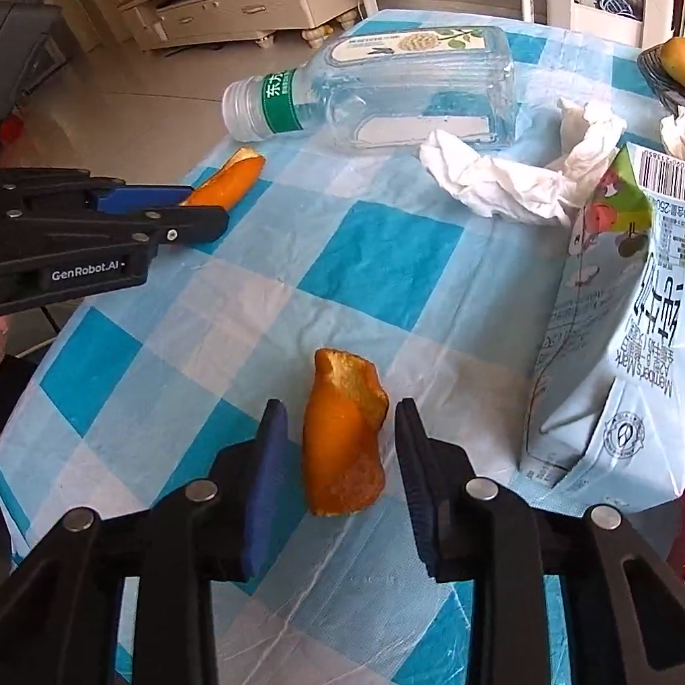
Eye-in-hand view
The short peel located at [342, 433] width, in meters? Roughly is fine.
0.02 m
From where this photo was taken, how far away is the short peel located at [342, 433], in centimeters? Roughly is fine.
12 cm
